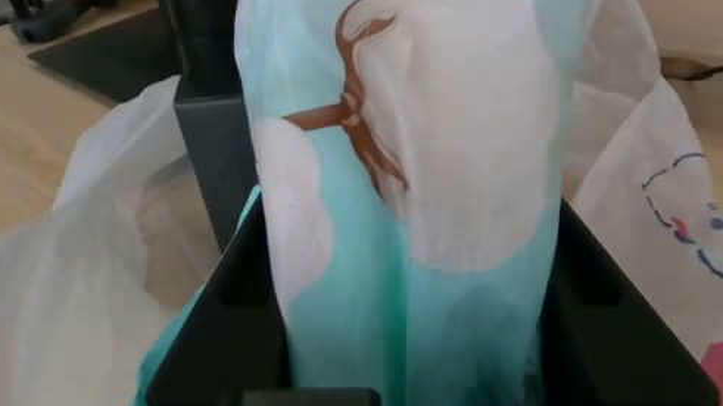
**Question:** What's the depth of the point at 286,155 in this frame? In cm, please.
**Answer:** 7.8

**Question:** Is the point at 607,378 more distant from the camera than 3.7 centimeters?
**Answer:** Yes

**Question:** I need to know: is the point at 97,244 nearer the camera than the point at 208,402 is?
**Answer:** No

